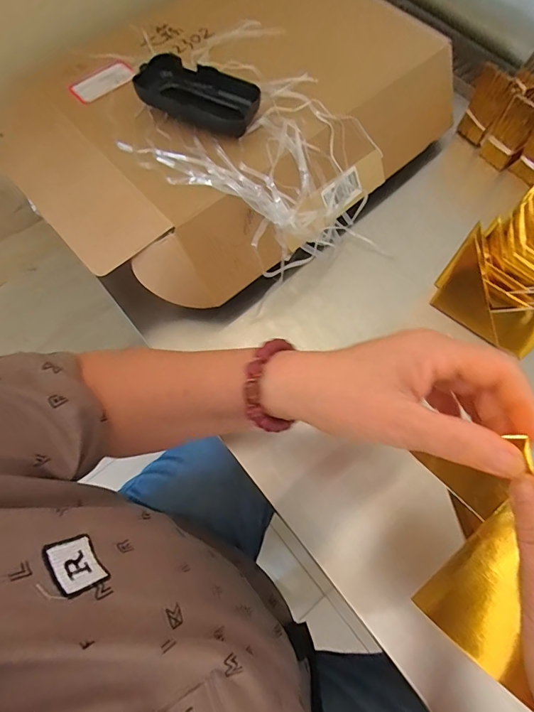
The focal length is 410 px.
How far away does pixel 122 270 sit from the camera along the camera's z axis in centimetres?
36.6

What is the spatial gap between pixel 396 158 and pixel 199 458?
0.409 m

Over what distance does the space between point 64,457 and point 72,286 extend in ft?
1.836

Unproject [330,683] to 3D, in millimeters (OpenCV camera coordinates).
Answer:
(68, 352, 442)

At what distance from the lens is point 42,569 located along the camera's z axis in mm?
198

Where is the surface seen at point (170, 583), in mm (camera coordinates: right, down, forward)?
(-58, 138, 249)

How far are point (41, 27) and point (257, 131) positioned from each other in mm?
283

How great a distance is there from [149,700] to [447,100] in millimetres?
557

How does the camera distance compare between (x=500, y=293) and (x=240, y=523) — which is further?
(x=240, y=523)

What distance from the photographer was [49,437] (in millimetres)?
246

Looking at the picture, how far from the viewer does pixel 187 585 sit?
26.0 cm

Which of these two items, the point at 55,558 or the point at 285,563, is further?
the point at 285,563

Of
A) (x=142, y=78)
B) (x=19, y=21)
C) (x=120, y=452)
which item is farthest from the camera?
(x=19, y=21)

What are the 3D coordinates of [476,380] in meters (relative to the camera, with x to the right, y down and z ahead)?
(0.113, 0.013, 0.222)

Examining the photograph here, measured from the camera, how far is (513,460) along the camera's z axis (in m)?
0.196

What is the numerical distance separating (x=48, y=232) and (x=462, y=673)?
728mm

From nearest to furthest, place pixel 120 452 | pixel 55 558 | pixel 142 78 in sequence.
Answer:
pixel 55 558 → pixel 120 452 → pixel 142 78

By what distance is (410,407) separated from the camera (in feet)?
0.701

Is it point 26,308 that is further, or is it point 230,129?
point 26,308

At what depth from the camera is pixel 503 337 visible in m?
0.379

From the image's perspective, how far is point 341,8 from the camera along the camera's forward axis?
406 millimetres

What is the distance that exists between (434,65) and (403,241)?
0.571 ft

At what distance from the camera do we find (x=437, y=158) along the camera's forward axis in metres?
0.500
